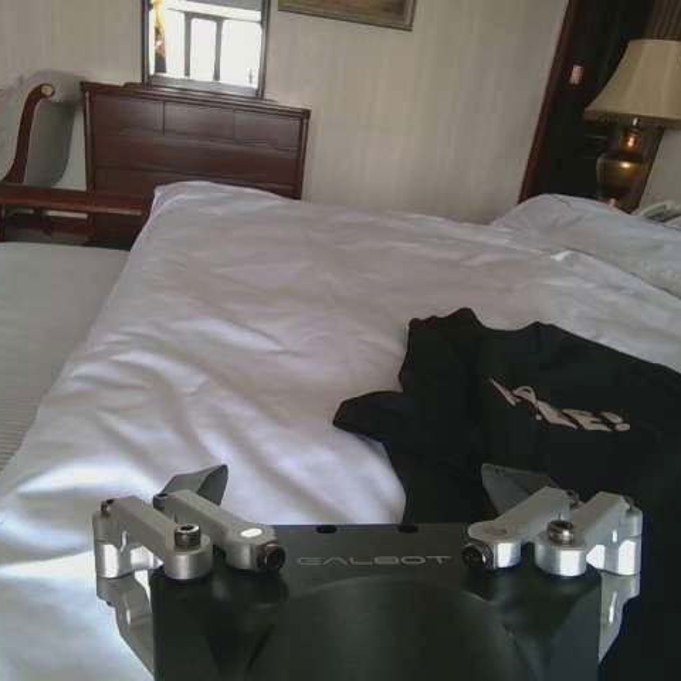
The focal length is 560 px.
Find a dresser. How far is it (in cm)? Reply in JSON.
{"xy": [151, 135], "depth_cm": 290.6}
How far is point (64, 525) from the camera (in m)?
0.358
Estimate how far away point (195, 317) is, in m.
0.699
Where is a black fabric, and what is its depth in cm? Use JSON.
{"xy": [532, 397], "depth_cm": 59.9}
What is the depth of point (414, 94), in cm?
348.2
